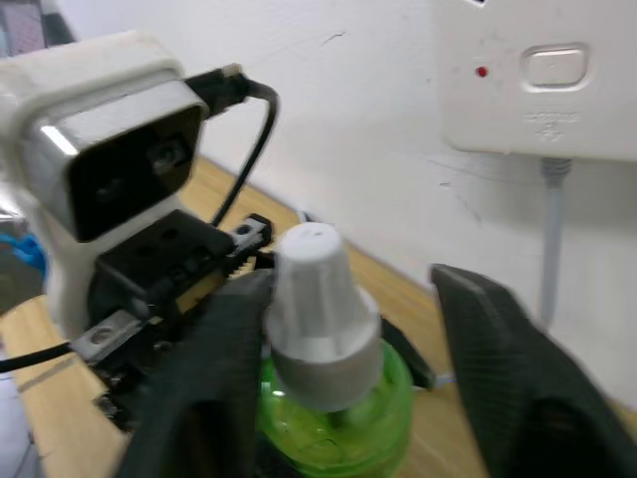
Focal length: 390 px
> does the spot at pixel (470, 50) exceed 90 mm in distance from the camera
Yes
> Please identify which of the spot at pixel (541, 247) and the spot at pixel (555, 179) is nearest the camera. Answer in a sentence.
Comparing the spot at pixel (541, 247) with the spot at pixel (555, 179), the nearer to the camera is the spot at pixel (555, 179).
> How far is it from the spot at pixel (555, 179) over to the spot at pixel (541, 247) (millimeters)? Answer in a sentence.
As the crow flies, the spot at pixel (555, 179) to the spot at pixel (541, 247) is 66 mm.
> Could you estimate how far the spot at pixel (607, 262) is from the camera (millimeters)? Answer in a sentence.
Along the camera's viewing axis, the spot at pixel (607, 262) is 190 mm out.
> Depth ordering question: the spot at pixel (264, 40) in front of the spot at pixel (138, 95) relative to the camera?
No
